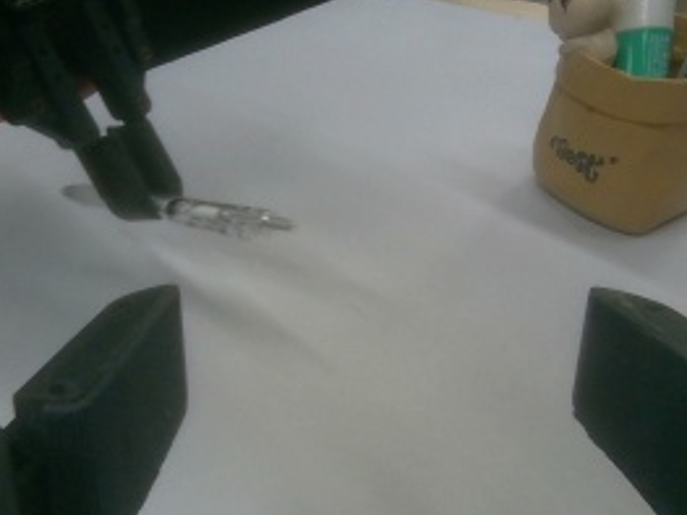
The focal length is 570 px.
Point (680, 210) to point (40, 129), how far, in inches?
about 11.2 in

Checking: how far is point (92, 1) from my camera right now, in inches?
about 9.2 in

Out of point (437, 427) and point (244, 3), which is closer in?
point (437, 427)

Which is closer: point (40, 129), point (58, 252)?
point (40, 129)

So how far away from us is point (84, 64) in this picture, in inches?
about 9.7 in

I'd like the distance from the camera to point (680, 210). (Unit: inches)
about 10.6 in

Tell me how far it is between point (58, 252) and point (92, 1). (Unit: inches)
about 5.5 in

